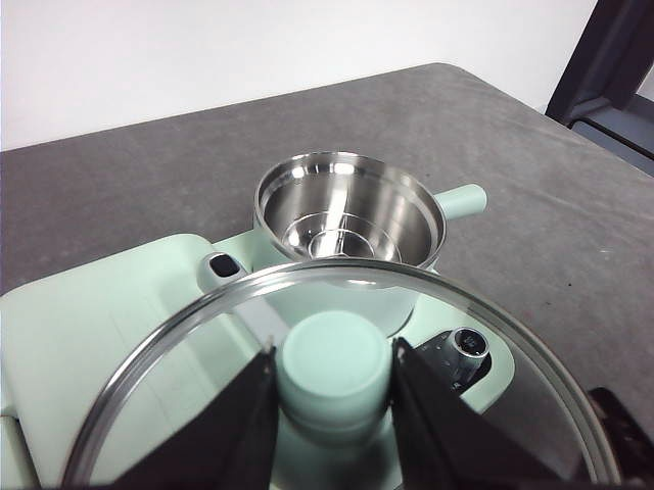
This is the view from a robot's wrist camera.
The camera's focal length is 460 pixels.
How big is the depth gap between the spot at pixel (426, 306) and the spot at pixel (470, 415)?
Just about 13.4 inches.
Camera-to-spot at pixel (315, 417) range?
Estimated at 4.2 inches.
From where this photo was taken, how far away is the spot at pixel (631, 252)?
Roughly 24.7 inches from the viewpoint.
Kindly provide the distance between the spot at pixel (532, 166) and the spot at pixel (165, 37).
About 22.8 inches apart.
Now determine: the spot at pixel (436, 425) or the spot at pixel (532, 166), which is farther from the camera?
I think the spot at pixel (532, 166).
